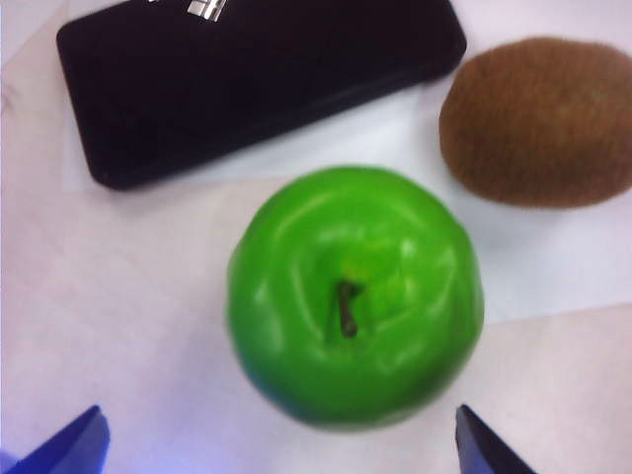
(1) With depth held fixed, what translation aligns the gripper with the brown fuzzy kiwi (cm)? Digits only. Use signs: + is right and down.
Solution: [7.4, -3.9]
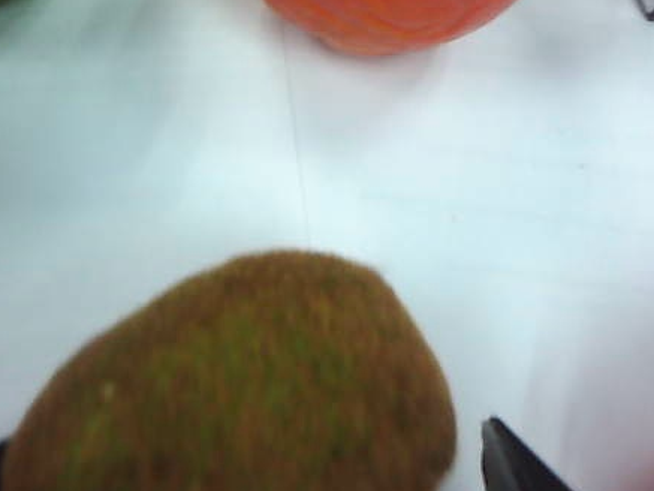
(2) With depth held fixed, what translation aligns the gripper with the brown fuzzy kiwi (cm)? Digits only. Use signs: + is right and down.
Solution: [0.8, -1.0]
